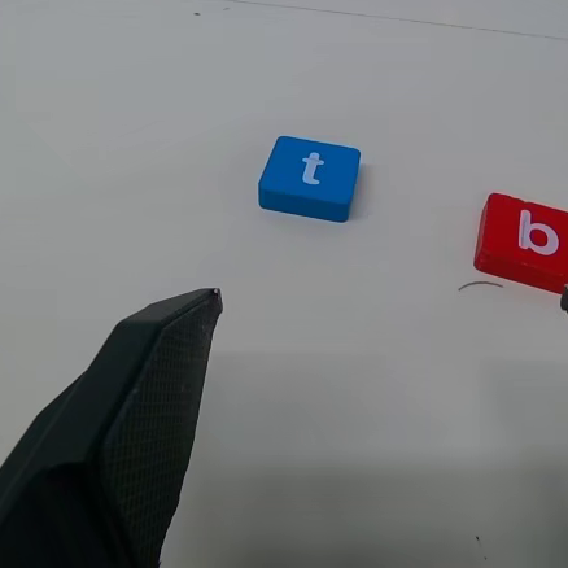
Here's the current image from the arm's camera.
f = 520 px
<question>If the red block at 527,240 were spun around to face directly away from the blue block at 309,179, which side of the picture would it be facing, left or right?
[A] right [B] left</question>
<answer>[A] right</answer>
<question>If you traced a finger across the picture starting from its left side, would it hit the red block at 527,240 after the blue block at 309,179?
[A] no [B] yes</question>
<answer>[B] yes</answer>
